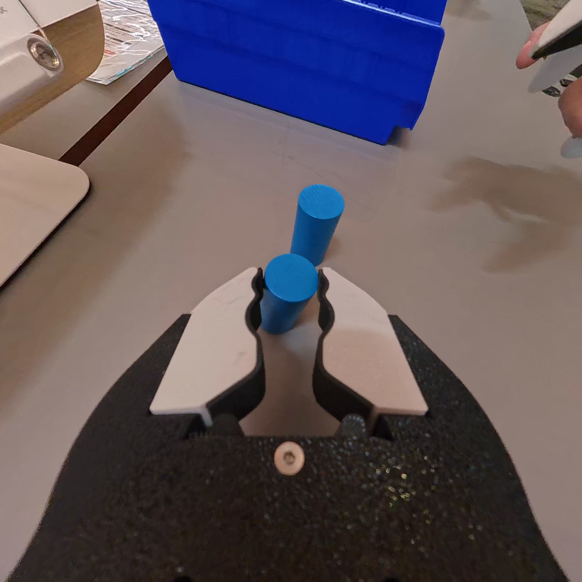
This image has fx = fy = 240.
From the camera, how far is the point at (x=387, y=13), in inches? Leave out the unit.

7.4

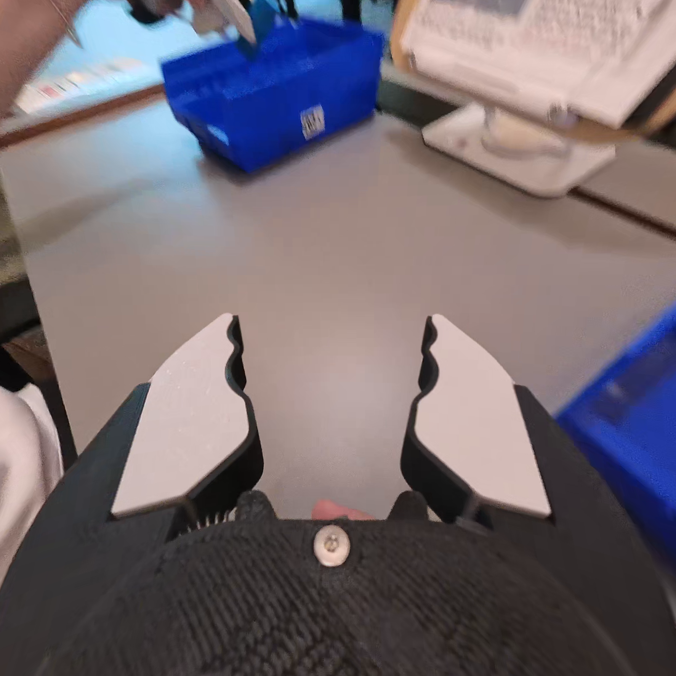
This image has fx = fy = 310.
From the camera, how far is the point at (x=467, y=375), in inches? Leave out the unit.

3.6

